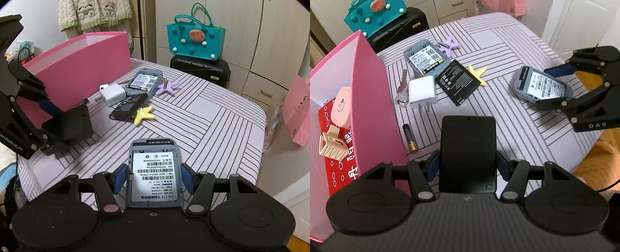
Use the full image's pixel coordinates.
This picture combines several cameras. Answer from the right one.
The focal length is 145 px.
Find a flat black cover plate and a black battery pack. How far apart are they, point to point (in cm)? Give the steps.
Flat black cover plate: pixel (468, 139), depth ≈ 15.3 cm
Black battery pack: pixel (457, 82), depth ≈ 21.2 cm
Gap across the image ≈ 7.8 cm
Depth gap = 21.2 − 15.3 = 5.9 cm
Straight-line distance = √(gap across the image² + depth gap²) = √(7.8² + 5.9²) = 9.8 cm
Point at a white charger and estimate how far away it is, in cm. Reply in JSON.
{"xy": [421, 91], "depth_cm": 20.3}
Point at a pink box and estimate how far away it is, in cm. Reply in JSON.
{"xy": [373, 93], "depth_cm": 15.7}
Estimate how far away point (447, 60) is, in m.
0.235
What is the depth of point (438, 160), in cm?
14.1
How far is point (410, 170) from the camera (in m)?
0.087
